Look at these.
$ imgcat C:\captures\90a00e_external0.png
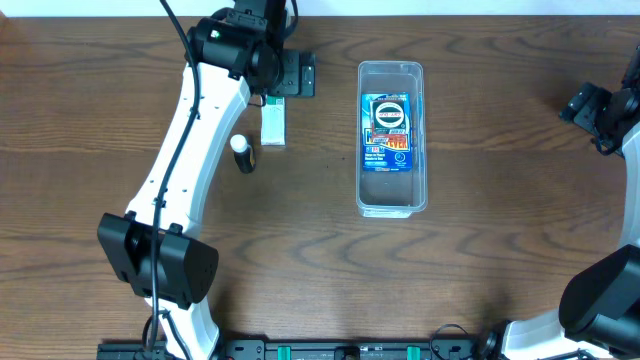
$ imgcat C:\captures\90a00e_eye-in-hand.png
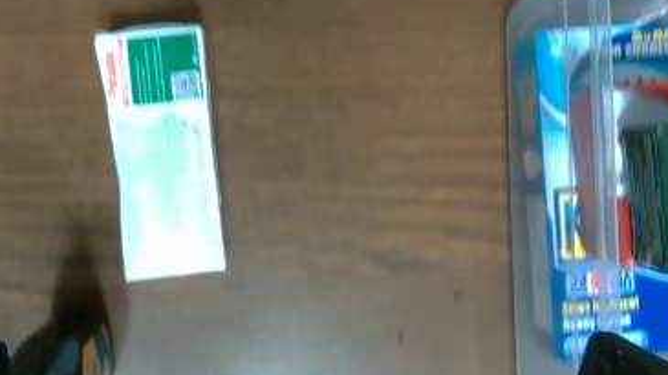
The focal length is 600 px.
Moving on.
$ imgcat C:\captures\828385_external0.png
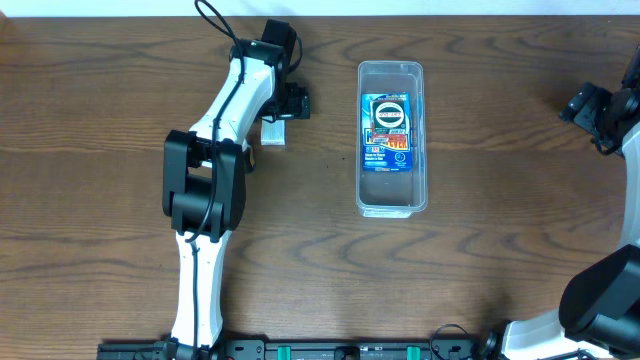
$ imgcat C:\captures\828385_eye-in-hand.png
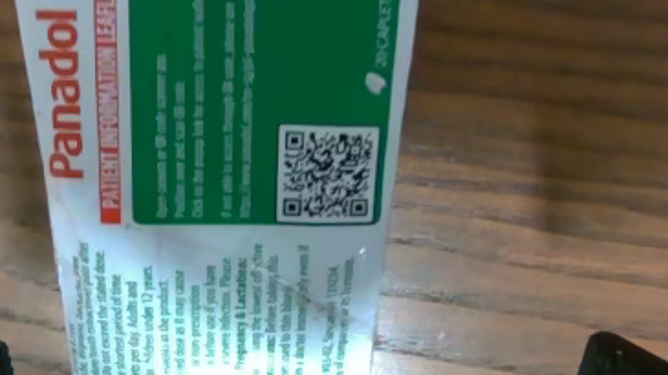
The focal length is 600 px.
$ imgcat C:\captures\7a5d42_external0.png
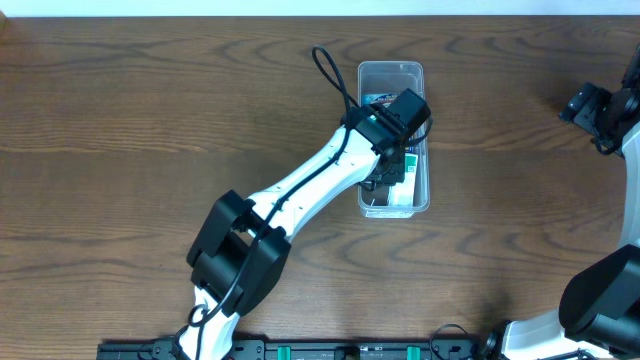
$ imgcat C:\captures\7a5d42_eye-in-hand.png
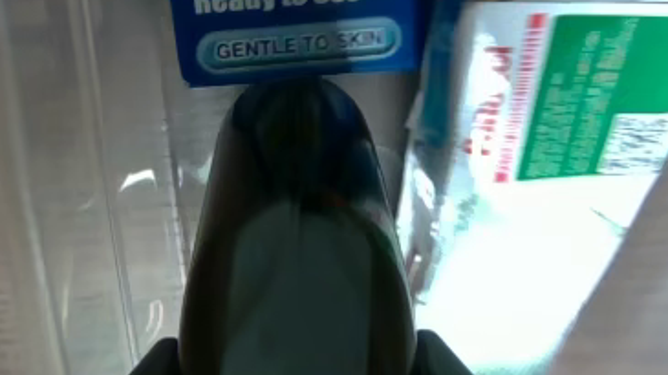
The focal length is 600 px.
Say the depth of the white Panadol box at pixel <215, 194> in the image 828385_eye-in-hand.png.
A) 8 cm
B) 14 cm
A
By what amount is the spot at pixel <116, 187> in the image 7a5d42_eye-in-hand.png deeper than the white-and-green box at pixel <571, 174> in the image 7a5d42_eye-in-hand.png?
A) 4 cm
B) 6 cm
A
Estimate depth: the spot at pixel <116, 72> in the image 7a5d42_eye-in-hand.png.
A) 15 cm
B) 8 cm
A
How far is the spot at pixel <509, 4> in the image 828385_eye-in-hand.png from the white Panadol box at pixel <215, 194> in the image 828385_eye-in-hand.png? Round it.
6 cm.
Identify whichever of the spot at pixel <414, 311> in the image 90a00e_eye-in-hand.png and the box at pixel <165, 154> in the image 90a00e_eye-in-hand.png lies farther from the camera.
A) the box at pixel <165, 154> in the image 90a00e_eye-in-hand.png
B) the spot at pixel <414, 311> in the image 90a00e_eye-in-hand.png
B
